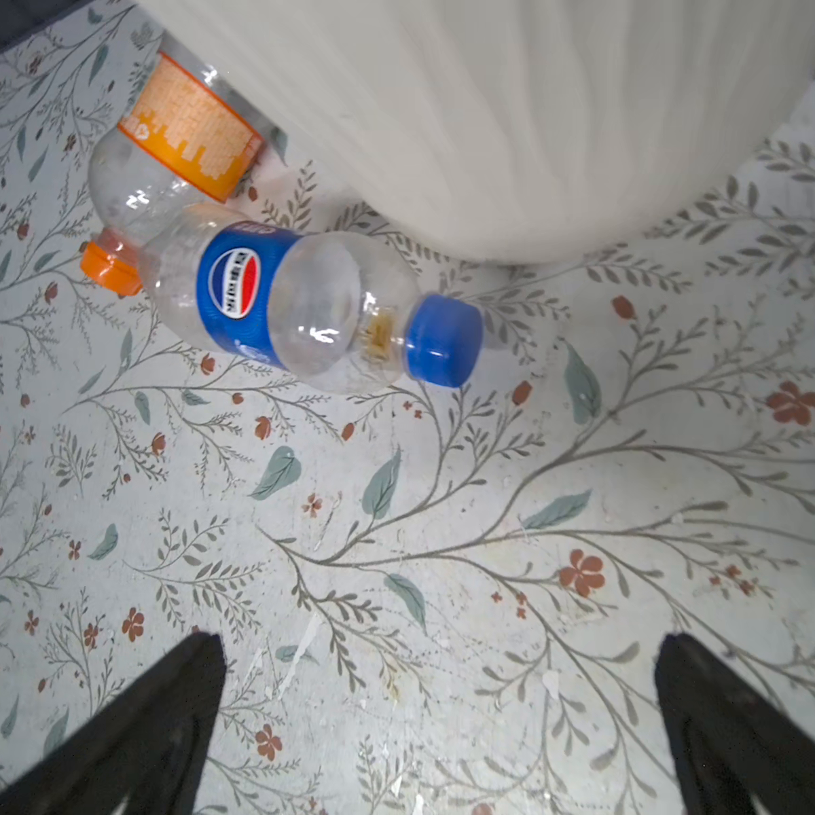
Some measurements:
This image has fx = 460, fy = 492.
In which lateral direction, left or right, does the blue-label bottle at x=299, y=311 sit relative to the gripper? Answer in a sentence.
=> Aligning the TCP with the blue-label bottle at x=299, y=311 requires a shift to the left.
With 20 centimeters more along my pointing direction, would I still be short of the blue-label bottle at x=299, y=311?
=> no
